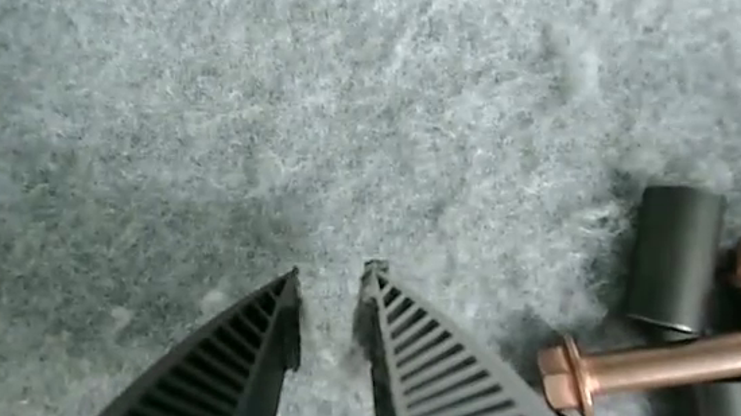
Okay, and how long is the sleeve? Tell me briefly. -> Estimated 1.3 inches.
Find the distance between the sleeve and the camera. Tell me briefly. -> 5.5 inches, roughly.
